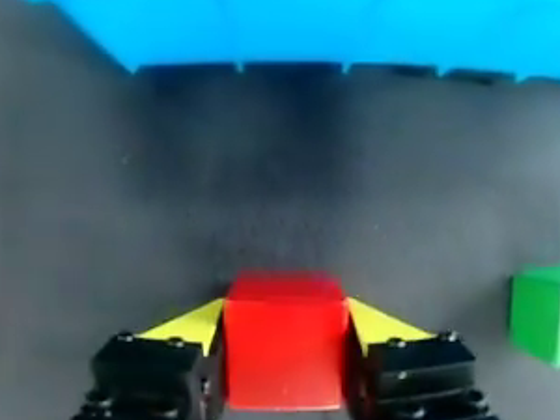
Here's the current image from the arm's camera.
additional distance the spot at pixel column 124, row 310 beyond the red cube @ column 284, row 344	26 millimetres
the spot at pixel column 167, row 172 distance from lens	123 millimetres
the spot at pixel column 529, row 252 ↔ the red cube @ column 284, row 344 distance	96 millimetres
